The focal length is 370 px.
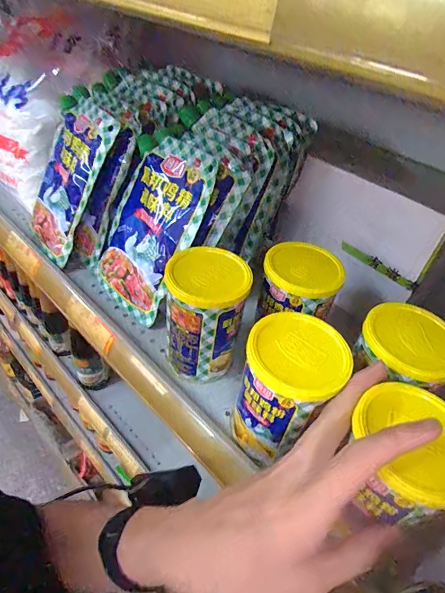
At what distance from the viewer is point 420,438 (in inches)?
7.57

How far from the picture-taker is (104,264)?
44.1 cm

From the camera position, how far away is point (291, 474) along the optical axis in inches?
8.78

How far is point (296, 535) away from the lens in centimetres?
20.3

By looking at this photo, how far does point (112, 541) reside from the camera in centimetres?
28.7

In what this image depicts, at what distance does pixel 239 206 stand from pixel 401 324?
19.2cm

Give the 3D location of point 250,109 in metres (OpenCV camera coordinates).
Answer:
(0.030, -0.205, 0.401)

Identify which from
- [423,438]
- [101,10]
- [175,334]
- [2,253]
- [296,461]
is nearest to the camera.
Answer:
[423,438]

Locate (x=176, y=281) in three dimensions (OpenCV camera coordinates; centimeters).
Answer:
(-3.9, -1.2, 31.1)

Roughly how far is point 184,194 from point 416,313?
0.801 ft

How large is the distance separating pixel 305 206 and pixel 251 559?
0.356 m

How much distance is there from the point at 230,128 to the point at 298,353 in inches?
10.19

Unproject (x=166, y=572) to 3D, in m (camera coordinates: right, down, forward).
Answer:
(-0.037, 0.181, 0.240)

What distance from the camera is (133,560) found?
0.835 feet

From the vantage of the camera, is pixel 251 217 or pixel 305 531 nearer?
pixel 305 531

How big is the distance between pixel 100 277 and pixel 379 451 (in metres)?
0.359

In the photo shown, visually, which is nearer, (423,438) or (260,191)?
(423,438)

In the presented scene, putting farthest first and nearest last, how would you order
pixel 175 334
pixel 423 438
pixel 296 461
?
pixel 175 334, pixel 296 461, pixel 423 438

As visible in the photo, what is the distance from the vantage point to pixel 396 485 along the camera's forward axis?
205mm

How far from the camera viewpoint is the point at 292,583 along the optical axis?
0.206 meters

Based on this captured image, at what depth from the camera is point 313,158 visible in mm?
402

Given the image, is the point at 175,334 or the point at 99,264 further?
the point at 99,264

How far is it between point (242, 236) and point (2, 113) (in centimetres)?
37.3
